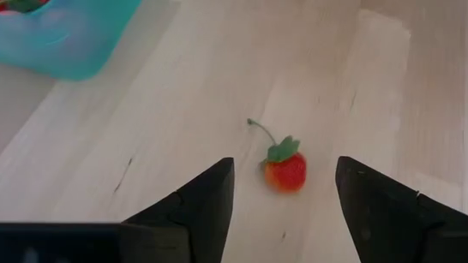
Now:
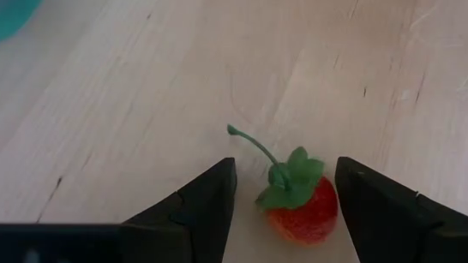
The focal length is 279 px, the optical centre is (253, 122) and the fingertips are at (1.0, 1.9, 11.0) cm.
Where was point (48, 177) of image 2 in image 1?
[123, 159]
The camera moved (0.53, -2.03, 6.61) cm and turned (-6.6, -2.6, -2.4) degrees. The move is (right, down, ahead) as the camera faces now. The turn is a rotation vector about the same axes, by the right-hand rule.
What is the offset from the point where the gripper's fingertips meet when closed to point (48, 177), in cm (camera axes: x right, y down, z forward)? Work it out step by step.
In image 1: (123, 159)
Lens distortion: small
With the camera's turn undone = (123, 159) rotated by (6.6, 2.6, 2.4) degrees = (138, 121)
Shift in x = 138 - 48 = 90 px
Pixels from centre = 138 - 253 = -115 px
Depth = (focal length · move right - pixels from centre · move ahead) / shift = (279 · 0.53 - (-115) · 6.61) / 90 = (147.87 - (-760.15)) / 90 = 908.02 / 90 = 10.1 cm
Right of the camera = (x - centre x) · depth / focal length = (48 - 253) · 10.1 / 279 = -7.4 cm
Down from the camera = (y - centre y) · depth / focal length = (177 - 122) · 10.1 / 279 = 2.0 cm
Offset = (right, down, depth) - fingertips = (-7.4, 2.0, 10.1) - (1.0, 1.9, 11.0) = (-8.4, 0.1, -0.9) cm
Would closing now pinch that exact spot? no
